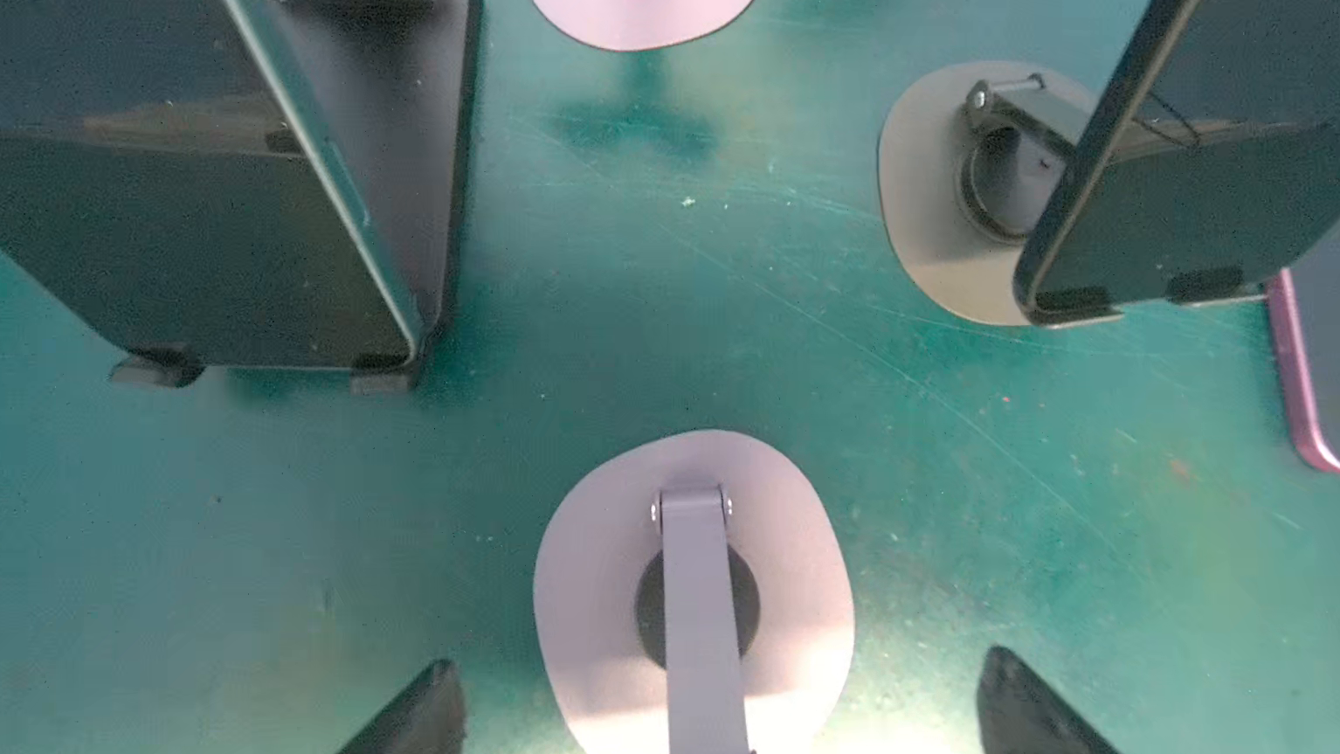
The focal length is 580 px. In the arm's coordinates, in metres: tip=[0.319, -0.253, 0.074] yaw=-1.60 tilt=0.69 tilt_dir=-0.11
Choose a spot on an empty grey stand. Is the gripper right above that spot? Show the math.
Empty grey stand: pixel (587, 583)
Going straight down, the gripper lands at: (699, 642)
Gap right in the picture ≈ -0.027 m
Gap up in the picture ≈ 0.006 m
Picture right, in the arm's axes = (cos(yaw), sin(yaw)) = (cos(-1.60), sin(-1.60)) = (-0.029, -1.000)
Picture up, in the arm's axes = (-sin(yaw), cos(yaw)) = (1.000, -0.029)
Move = gap right × picture right + gap up × picture up = -0.027 × (-0.029, -1.000) + 0.006 × (1.000, -0.029) = (0.007, 0.027) m
New position = tip + move = (0.319, -0.253) + (0.007, 0.027) = (0.326, -0.226) m
Length of the move = √(0.007² + 0.027²) = 0.028 m
Lined up (within 0.02 m)? 0.028 ≥ 0.02, so no
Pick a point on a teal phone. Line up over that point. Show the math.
Teal phone: pixel (114, 129)
Going straight down, the gripper lands at: (699, 642)
Gap right in the picture ≈ -0.095 m
Gap up in the picture ≈ 0.081 m
Picture right, in the arm's axes = (cos(yaw), sin(yaw)) = (cos(-1.60), sin(-1.60)) = (-0.029, -1.000)
Picture up, in the arm's axes = (-sin(yaw), cos(yaw)) = (1.000, -0.029)
Move = gap right × picture right + gap up × picture up = -0.095 × (-0.029, -1.000) + 0.081 × (1.000, -0.029) = (0.084, 0.093) m
New position = tip + move = (0.319, -0.253) + (0.084, 0.093) = (0.403, -0.160) m
Length of the move = √(0.084² + 0.093²) = 0.125 m
Lined up already (within 0.02 m)? 0.125 ≥ 0.02, so no
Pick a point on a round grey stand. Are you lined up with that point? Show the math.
Round grey stand: pixel (923, 237)
Going straight down, the gripper lands at: (699, 642)
Gap right in the picture ≈ 0.070 m
Gap up in the picture ≈ 0.098 m
Picture right, in the arm's axes = (cos(yaw), sin(yaw)) = (cos(-1.60), sin(-1.60)) = (-0.029, -1.000)
Picture up, in the arm's axes = (-sin(yaw), cos(yaw)) = (1.000, -0.029)
Move = gap right × picture right + gap up × picture up = 0.070 × (-0.029, -1.000) + 0.098 × (1.000, -0.029) = (0.096, -0.073) m
New position = tip + move = (0.319, -0.253) + (0.096, -0.073) = (0.415, -0.326) m
Length of the move = √(0.096² + (-0.073)²) = 0.121 m
Lined up (within 0.02 m)? 0.121 ≥ 0.02, so no
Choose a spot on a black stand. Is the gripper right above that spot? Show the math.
Black stand: pixel (441, 148)
Going straight down, the gripper lands at: (699, 642)
Gap right in the picture ≈ -0.074 m
Gap up in the picture ≈ 0.119 m
Picture right, in the arm's axes = (cos(yaw), sin(yaw)) = (cos(-1.60), sin(-1.60)) = (-0.029, -1.000)
Picture up, in the arm's axes = (-sin(yaw), cos(yaw)) = (1.000, -0.029)
Move = gap right × picture right + gap up × picture up = -0.074 × (-0.029, -1.000) + 0.119 × (1.000, -0.029) = (0.121, 0.071) m
New position = tip + move = (0.319, -0.253) + (0.121, 0.071) = (0.440, -0.182) m
Length of the move = √(0.121² + 0.071²) = 0.140 m
Lined up (within 0.02 m)? 0.140 ≥ 0.02, so no
